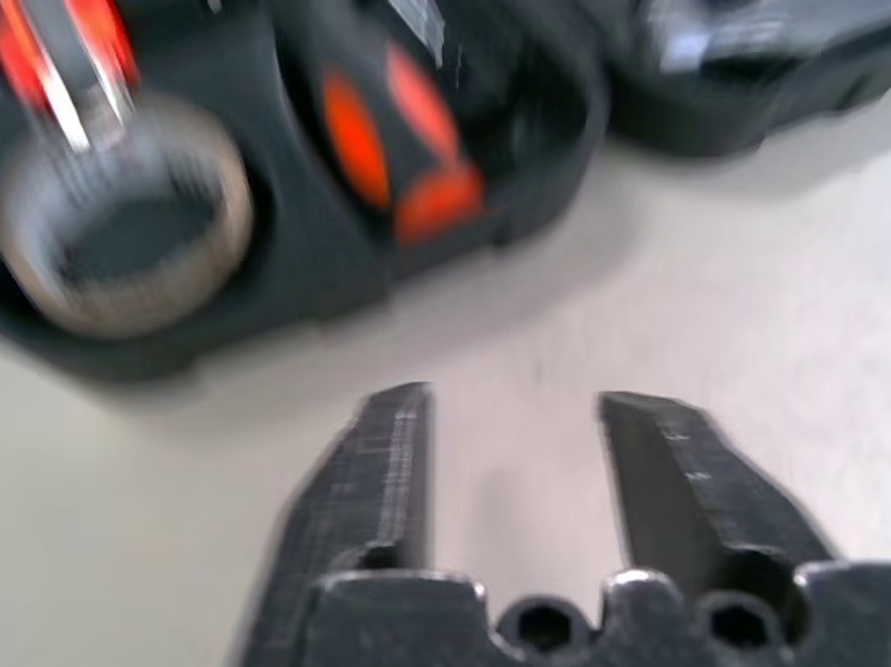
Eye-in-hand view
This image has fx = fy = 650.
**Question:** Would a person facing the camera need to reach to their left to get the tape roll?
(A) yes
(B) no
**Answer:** B

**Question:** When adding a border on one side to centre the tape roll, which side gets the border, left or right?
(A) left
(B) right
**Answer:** A

